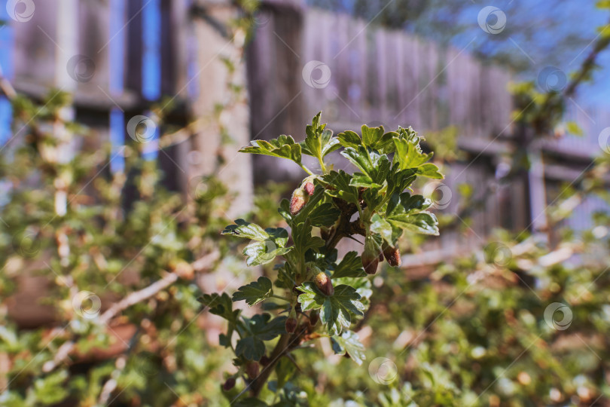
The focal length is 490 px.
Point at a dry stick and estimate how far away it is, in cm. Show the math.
Location: (125, 305)
Edges: (42, 367), (215, 251)
Span in pixels = √((215 − 42)² + (367 − 251)²) = 208 px
Real span ≈ 18.2 cm
Depth = focal length × real span / span in pixels = 490 × 18.2 / 208 = 42.9 cm
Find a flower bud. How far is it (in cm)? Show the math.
Location: (370, 255)
Edges: (370, 237), (370, 273)
Span in pixels = 273 − 237 = 36 px
Real span ≈ 1.3 cm
Depth = focal length × real span / span in pixels = 490 × 1.3 / 36 = 17.7 cm
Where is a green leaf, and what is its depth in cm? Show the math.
Location: (261, 242)
Edges: (225, 227), (288, 252)
Span in pixels = √((288 − 225)² + (252 − 227)²) = 68 px
Real span ≈ 2.5 cm
Depth = focal length × real span / span in pixels = 490 × 2.5 / 68 = 18.0 cm
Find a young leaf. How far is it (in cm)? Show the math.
Location: (332, 305)
Edges: (297, 287), (363, 314)
Span in pixels = √((363 − 297)² + (314 − 287)²) = 71 px
Real span ≈ 2.6 cm
Depth = focal length × real span / span in pixels = 490 × 2.6 / 71 = 17.9 cm
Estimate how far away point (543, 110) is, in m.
0.55
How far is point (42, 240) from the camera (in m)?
0.59
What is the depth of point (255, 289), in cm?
18.7
